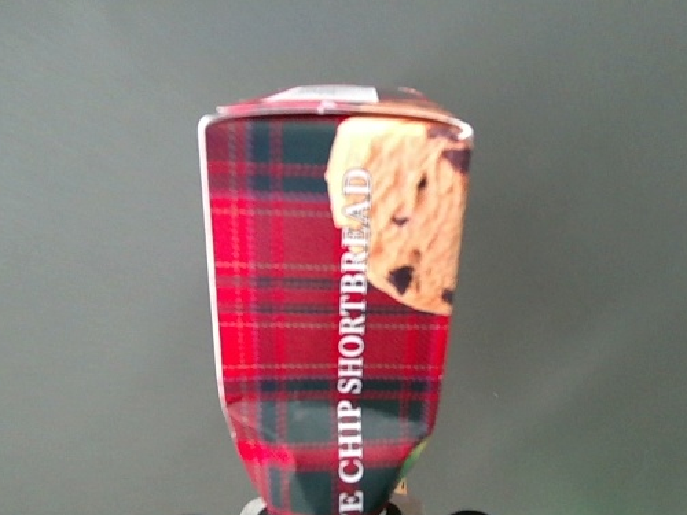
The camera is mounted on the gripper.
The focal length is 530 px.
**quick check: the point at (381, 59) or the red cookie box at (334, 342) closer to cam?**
The red cookie box at (334, 342)

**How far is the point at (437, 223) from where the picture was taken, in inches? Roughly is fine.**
3 inches

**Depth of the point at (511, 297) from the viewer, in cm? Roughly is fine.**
26 centimeters

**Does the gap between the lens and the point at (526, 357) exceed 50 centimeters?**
No

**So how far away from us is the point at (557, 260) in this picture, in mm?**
256 millimeters

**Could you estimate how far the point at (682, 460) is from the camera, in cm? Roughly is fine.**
30 centimeters

